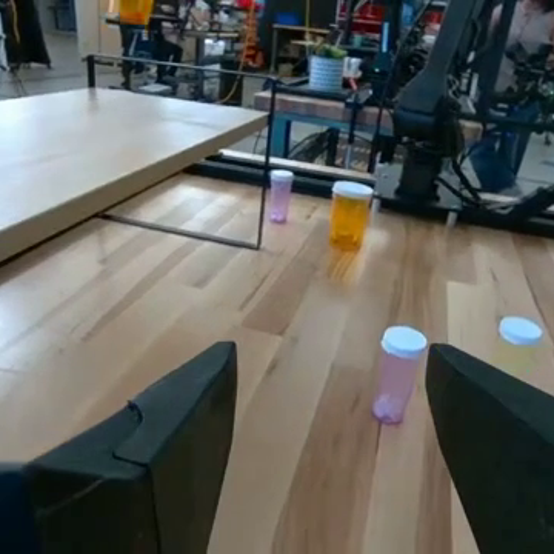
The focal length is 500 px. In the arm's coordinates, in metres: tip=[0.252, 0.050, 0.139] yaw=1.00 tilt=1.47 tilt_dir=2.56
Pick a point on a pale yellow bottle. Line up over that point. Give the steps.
Pale yellow bottle: pixel (519, 331)
Going straight down, the gripper lands: below the picture
Offset right in the picture ≈ 0.148 m
Offset up in the picture ≈ 0.193 m
Picture right, in the arm's axes = (cos(yaw), sin(yaw)) = (cos(1.00), sin(1.00)) = (0.540, 0.841)
Picture up, in the arm's axes = (-sin(yaw), cos(yaw)) = (-0.841, 0.540)
Move = offset right · picture right + offset up · picture up = 0.148 · (0.540, 0.841) + 0.193 · (-0.841, 0.540) = (-0.082, 0.229) m
Goal = tip + move = (0.252, 0.050) + (-0.082, 0.229) = (0.170, 0.279) m
Distance to move = √((-0.082)² + 0.229²) = 0.243 m
Lined up before moving (within 0.02 m)? 0.243 ≥ 0.02, so no
